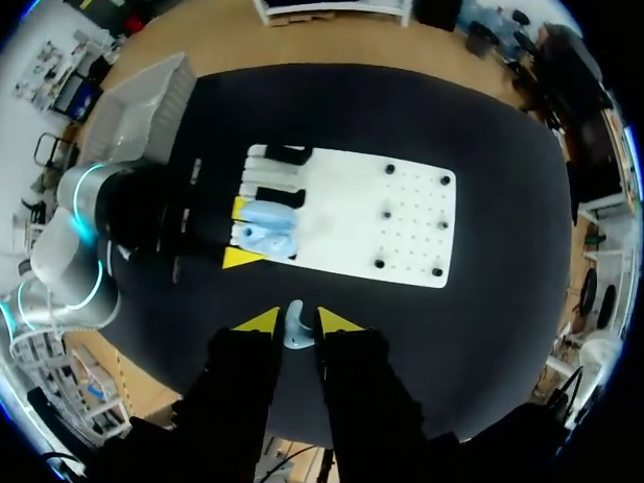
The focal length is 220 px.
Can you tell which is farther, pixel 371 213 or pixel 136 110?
pixel 136 110

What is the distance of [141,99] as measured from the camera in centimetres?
32.8

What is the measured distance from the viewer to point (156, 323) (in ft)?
1.017

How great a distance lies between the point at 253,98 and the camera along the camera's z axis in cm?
30.1

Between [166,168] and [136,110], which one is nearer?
[166,168]

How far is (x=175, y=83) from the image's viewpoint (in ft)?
0.854

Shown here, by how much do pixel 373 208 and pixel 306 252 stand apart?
102 mm

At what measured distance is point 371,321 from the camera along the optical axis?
0.901 ft

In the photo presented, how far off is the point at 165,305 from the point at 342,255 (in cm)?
31.7

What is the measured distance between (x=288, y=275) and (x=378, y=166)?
187 millimetres

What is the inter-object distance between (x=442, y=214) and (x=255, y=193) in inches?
10.01

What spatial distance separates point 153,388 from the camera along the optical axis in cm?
63.6

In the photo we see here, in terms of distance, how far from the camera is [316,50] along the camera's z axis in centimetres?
109.3

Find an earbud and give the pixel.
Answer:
[293, 328]

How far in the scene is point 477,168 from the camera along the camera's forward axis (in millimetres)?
262

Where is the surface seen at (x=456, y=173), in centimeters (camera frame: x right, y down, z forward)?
(19.6, -9.5, 26.6)

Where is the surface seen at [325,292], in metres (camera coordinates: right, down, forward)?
(0.004, 0.066, 0.282)

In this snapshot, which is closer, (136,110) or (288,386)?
(288,386)
